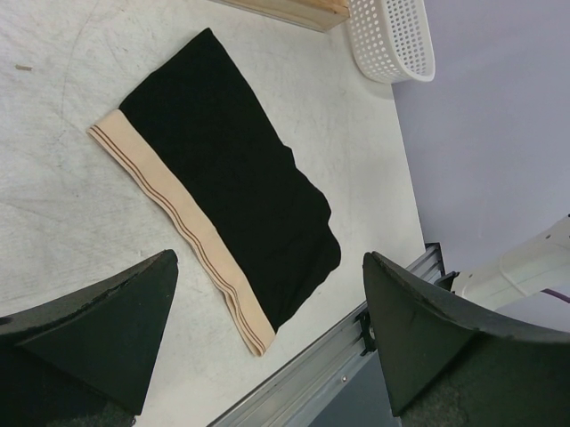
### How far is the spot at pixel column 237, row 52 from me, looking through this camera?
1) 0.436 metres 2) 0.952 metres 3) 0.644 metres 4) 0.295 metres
1

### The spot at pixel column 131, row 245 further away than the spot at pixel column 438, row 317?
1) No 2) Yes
2

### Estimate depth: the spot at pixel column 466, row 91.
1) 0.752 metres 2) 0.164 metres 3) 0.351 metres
1

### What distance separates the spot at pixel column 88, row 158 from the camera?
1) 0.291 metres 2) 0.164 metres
1

